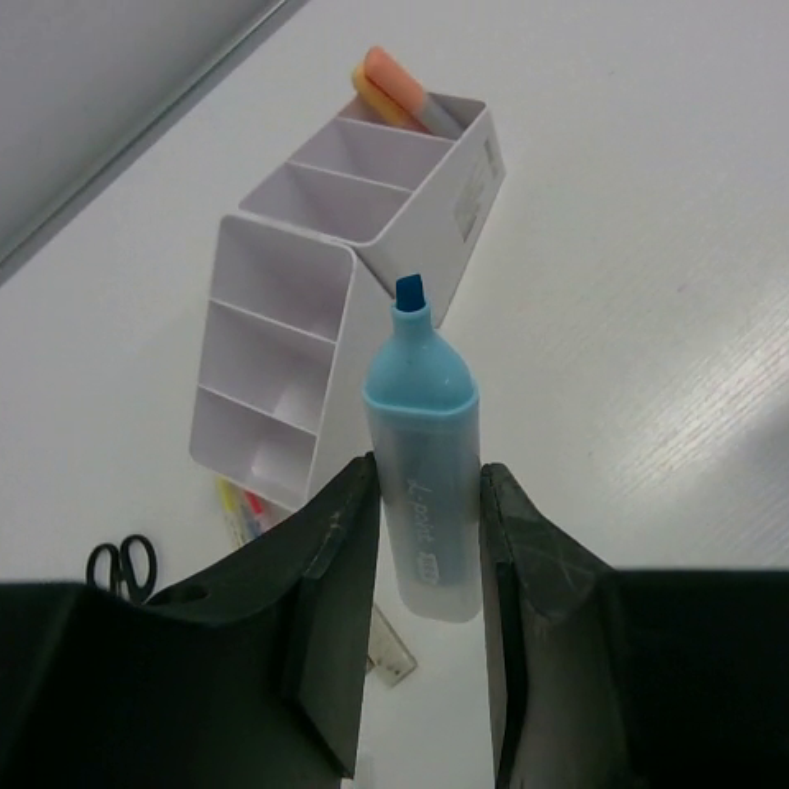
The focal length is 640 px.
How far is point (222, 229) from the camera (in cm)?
36.7
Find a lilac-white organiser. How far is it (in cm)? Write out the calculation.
Pixel: (373, 204)
Edges: (217, 472), (410, 132)
Span in pixels = sqrt((410 - 217)^2 + (472 - 132)^2) = 391 px
Real span ≈ 24.7 cm
Distance from the camera = focal length * real span / span in pixels = 640 * 24.7 / 391 = 40.4 cm
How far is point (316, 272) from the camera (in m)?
0.384
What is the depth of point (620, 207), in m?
0.449
